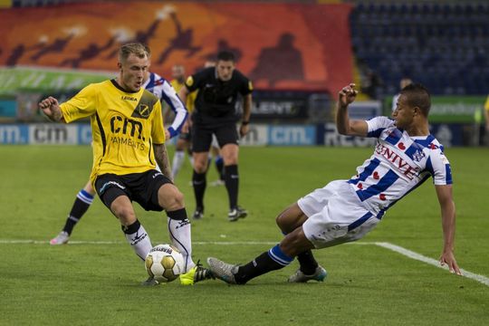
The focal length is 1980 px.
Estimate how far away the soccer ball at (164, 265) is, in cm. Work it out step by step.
Edges: (144, 263), (185, 263)
Real size ≈ 29.5 cm
Apparent size = 185 − 144 = 41 px
Distance = focal length × real size / apparent size = 1980 × 29.5 / 41 = 1424.6 cm
